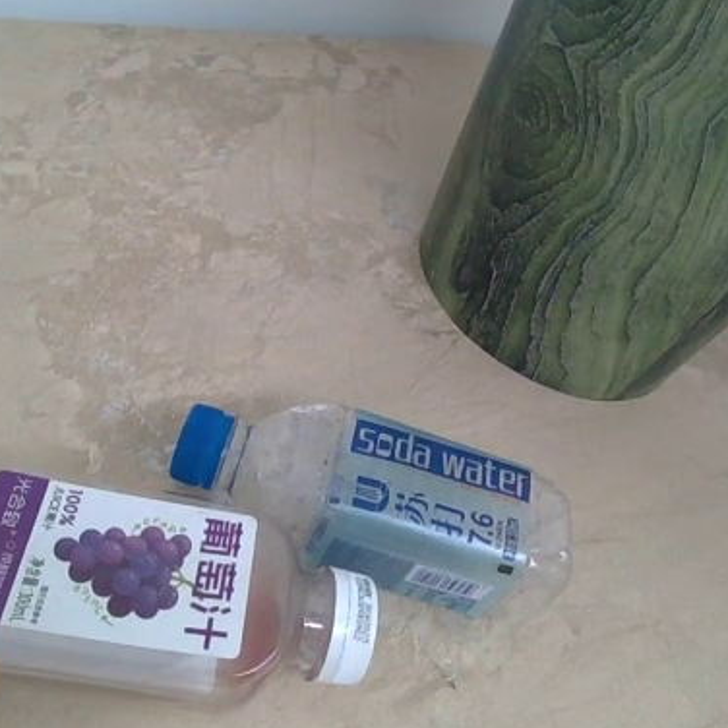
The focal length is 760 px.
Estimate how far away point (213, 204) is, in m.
0.45
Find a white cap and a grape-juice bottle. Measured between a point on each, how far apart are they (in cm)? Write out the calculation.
White cap: at (355, 618), depth ~ 26.3 cm
Grape-juice bottle: at (167, 599), depth ~ 24.9 cm
Gap in the image plane ~ 6.3 cm
Depth gap = 26.3 - 24.9 = 1.4 cm
Total distance = sqrt(gap in the image plane**2 + depth gap**2) = sqrt(6.3**2 + 1.4**2) = 6.5 cm
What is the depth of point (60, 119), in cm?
45.8
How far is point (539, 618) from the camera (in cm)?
33.4
